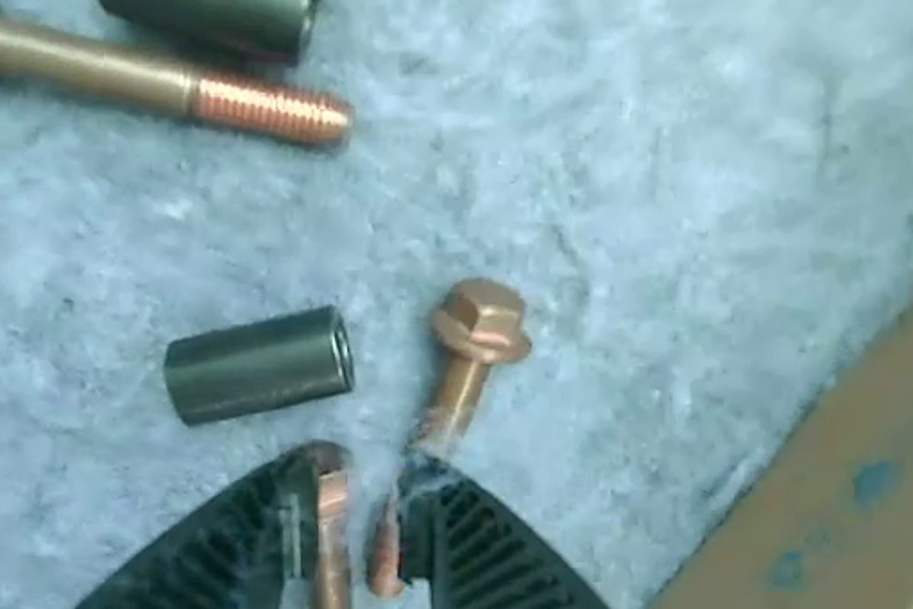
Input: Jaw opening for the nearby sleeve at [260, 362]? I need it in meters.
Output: 0.017 meters
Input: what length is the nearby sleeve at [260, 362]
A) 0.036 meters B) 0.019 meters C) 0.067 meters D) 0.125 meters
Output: A
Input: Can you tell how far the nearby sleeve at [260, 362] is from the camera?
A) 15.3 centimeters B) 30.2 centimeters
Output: A
